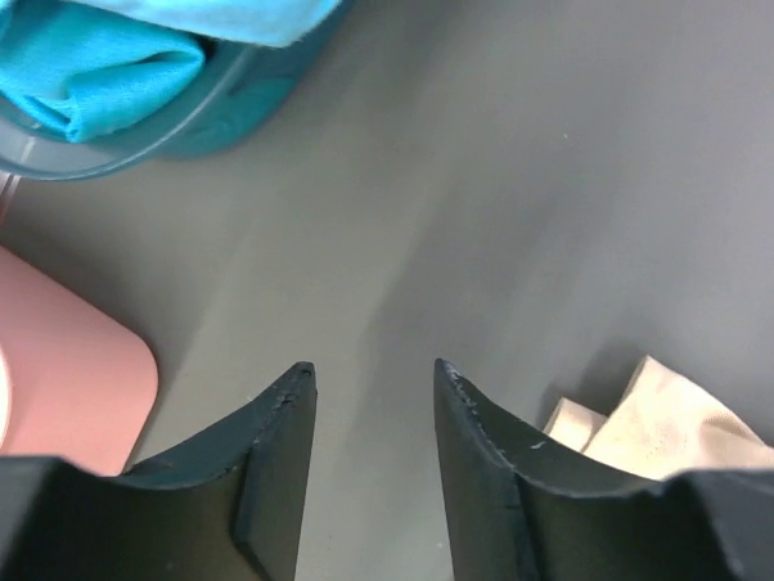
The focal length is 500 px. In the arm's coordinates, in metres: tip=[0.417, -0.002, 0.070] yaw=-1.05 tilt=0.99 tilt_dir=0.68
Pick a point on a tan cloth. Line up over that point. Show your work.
Tan cloth: pixel (666, 429)
Going straight down, the gripper lands at: (404, 370)
Gap right in the picture: about 0.088 m
Gap up in the picture: about -0.019 m
Picture right, in the arm's axes = (cos(yaw), sin(yaw)) = (cos(-1.05), sin(-1.05)) = (0.498, -0.867)
Picture up, in the arm's axes = (-sin(yaw), cos(yaw)) = (0.867, 0.498)
Move = gap right * picture right + gap up * picture up = 0.088 * (0.498, -0.867) + (-0.019) * (0.867, 0.498) = (0.027, -0.086) m
Goal = tip + move = (0.417, -0.002) + (0.027, -0.086) = (0.444, -0.088) m
Length of the move = sqrt(0.027^2 + (-0.086)^2) = 0.090 m
Lined up before moving (within 0.02 m)? 0.090 >= 0.02, so no
